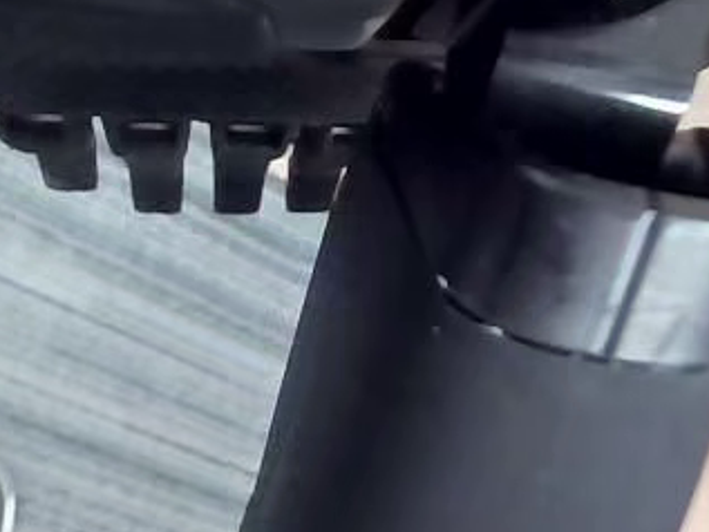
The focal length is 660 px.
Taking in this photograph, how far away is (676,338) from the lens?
4.0cm

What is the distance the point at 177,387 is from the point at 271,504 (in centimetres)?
46.7

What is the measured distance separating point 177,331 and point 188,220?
9.7cm

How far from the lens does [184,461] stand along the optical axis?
1.581ft

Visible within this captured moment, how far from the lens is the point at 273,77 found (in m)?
0.073

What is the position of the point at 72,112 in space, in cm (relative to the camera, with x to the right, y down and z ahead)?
(-3.8, -2.1, 8.7)

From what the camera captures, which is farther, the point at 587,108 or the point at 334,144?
the point at 334,144

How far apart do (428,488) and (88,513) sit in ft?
1.515

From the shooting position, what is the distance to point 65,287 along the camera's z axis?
0.473 metres

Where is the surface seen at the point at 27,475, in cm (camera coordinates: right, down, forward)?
(-22.1, 14.2, 42.0)

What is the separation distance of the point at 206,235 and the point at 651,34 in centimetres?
52.2

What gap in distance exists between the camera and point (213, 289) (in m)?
0.539

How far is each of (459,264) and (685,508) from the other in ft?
0.068

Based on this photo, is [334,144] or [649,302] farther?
[334,144]

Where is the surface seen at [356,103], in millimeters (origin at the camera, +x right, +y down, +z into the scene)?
(0, -20, 84)

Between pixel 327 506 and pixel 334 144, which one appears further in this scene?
pixel 334 144

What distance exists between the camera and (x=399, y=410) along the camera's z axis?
0.043 meters

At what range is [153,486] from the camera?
464mm

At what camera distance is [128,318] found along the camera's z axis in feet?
1.614

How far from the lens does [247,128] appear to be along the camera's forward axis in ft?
0.351

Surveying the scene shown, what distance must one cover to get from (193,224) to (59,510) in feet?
0.804
